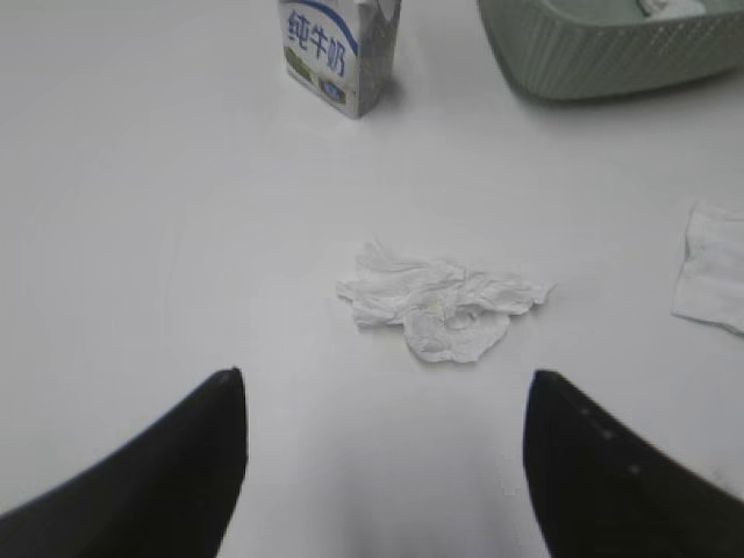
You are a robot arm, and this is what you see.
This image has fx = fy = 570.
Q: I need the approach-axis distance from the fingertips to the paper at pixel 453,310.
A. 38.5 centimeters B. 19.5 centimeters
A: B. 19.5 centimeters
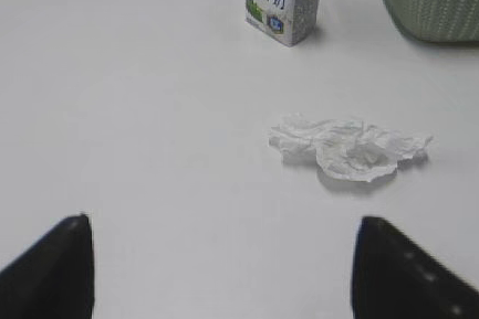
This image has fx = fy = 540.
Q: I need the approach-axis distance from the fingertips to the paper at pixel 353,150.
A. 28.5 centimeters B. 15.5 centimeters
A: A. 28.5 centimeters
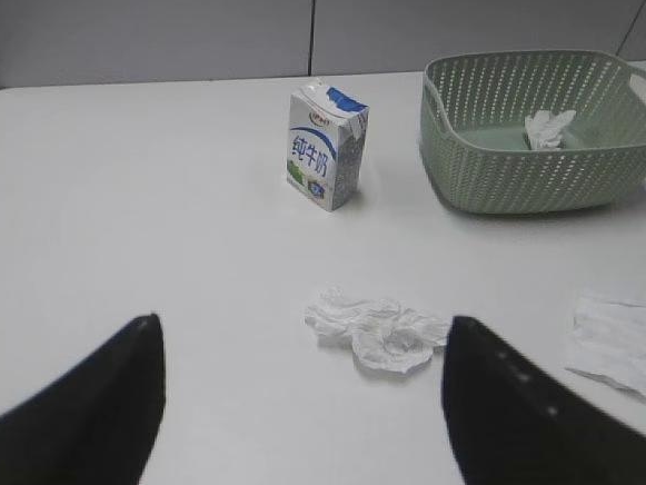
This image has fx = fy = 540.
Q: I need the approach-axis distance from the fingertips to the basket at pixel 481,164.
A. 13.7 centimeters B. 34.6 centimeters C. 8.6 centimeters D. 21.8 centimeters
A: B. 34.6 centimeters
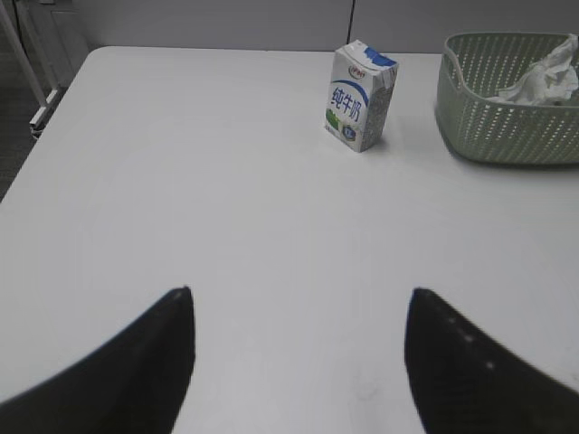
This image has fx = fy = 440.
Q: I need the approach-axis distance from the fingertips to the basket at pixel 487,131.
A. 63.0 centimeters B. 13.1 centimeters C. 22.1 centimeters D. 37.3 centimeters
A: D. 37.3 centimeters
